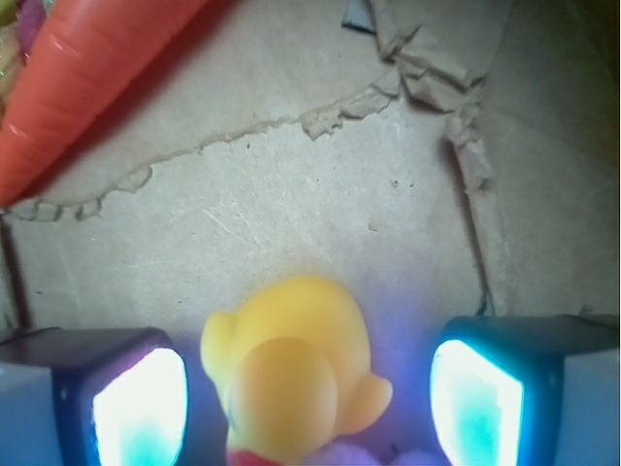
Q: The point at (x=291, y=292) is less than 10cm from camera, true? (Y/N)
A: Y.
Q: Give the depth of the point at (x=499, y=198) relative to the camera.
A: Close to 7.1cm.
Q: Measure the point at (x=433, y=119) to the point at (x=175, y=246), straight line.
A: They're about 6.7cm apart.
